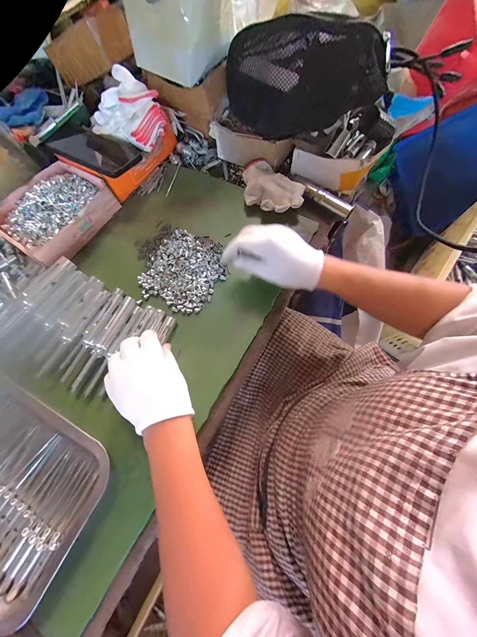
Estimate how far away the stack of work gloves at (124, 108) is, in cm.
42.1
